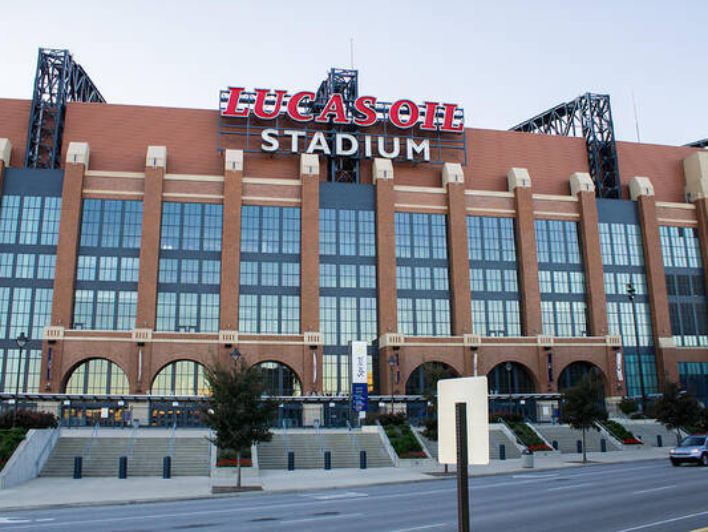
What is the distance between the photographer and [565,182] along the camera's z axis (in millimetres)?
74584

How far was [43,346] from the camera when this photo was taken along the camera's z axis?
5465 centimetres

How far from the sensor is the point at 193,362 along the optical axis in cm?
5871

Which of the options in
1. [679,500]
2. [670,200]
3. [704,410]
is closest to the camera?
[679,500]

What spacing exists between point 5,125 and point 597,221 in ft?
198

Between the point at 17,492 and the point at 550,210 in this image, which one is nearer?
the point at 17,492

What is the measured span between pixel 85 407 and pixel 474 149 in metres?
46.9

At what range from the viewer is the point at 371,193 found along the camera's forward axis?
66544mm

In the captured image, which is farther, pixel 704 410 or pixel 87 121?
pixel 87 121

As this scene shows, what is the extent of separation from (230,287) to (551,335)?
102 feet

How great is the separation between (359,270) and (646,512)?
48.5 metres

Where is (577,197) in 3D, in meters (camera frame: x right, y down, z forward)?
(23.66, -7.26, 71.15)

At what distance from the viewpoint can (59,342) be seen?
181ft

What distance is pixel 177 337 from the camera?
5744 centimetres

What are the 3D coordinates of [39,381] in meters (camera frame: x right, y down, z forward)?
(-26.80, 9.78, 56.25)

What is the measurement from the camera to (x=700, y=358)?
6925cm

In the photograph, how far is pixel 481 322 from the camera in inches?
2589

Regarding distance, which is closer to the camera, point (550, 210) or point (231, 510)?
point (231, 510)

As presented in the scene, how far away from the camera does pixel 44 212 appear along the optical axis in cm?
6063

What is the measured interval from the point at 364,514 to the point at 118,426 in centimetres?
4070

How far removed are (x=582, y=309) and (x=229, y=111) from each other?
135 feet

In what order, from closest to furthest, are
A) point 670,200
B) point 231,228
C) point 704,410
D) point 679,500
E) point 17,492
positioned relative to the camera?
point 679,500 < point 17,492 < point 704,410 < point 231,228 < point 670,200

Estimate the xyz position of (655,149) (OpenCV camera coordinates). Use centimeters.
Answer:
(3530, -1361, 7875)
